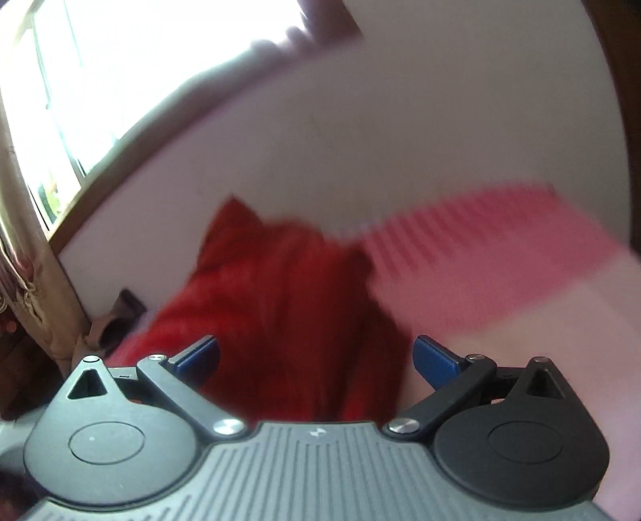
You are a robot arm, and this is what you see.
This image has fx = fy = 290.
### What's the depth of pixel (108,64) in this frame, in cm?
48.1 centimetres

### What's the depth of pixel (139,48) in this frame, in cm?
45.7 centimetres

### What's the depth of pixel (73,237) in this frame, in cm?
66.0 centimetres

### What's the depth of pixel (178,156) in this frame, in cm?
50.7 centimetres

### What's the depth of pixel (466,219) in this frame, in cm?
37.1 centimetres

